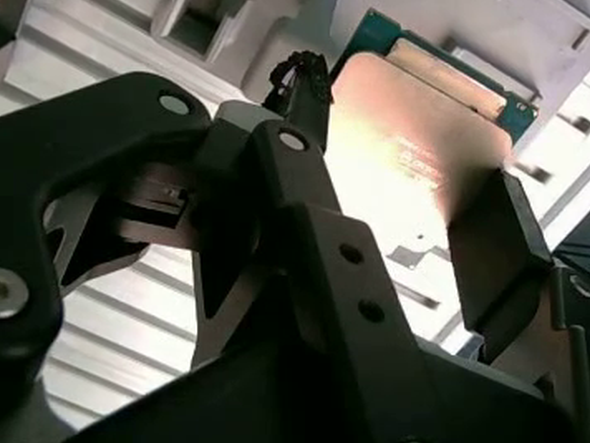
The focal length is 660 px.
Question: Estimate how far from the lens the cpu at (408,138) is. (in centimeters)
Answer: Around 14.8 centimeters.

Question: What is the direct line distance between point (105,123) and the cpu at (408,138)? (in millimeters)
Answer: Around 73 millimeters.

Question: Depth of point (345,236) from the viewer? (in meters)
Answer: Around 0.092 meters.

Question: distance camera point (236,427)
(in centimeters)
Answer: Around 7.0 centimeters.

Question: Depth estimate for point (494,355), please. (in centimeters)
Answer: Around 12.5 centimeters.

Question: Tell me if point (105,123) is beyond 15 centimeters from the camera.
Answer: No.

